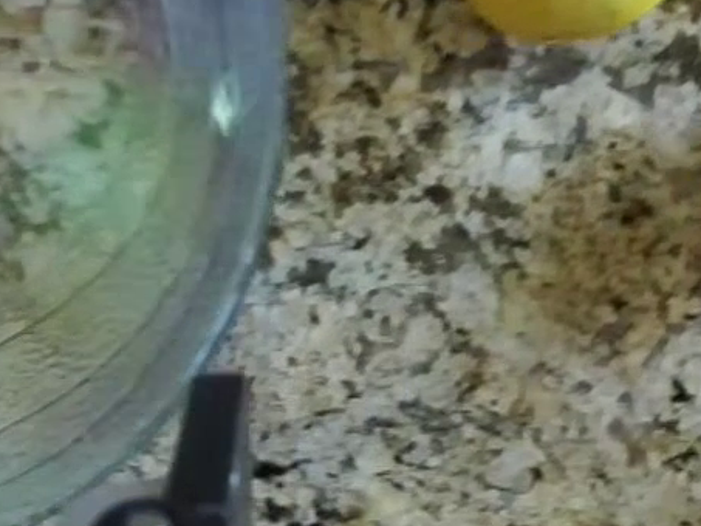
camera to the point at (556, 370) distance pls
0.394 m
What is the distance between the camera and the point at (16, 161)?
0.366 m
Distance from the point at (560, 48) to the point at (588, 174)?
0.042 m
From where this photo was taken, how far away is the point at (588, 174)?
0.370 m
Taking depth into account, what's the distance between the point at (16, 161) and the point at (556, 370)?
0.194 m
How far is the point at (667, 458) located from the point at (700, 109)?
0.127 m
